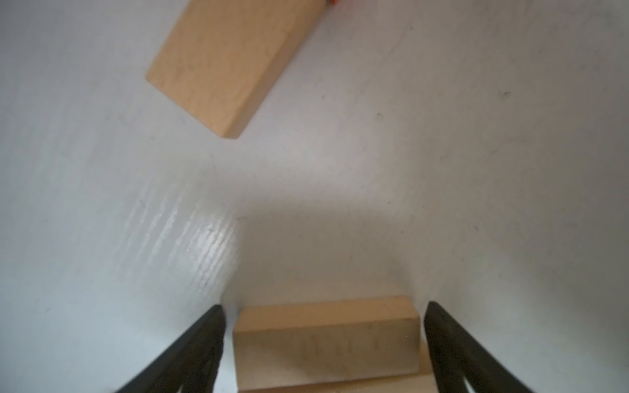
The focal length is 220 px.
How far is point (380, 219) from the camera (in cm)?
9.9
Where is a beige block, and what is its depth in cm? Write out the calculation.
Location: (325, 343)
Edges: (235, 350), (420, 333)
Apparent size = sqrt((420 - 235)**2 + (350 - 333)**2) = 186 px
True size ~ 7.2 cm
Depth = focal length * true size / apparent size = 220 * 7.2 / 186 = 8.5 cm
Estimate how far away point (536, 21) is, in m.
0.092
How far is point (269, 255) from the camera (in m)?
0.097
